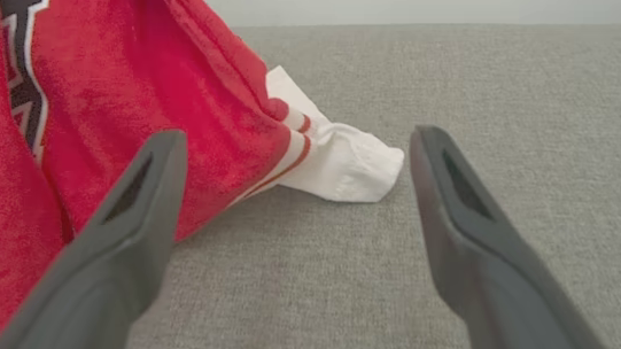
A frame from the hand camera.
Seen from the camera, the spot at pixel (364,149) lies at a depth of 215 mm.
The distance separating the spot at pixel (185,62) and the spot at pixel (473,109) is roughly 156 mm.
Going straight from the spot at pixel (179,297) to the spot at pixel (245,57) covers 87 mm.
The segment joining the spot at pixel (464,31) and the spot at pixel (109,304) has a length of 337 mm.
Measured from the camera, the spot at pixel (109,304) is 81 mm away.
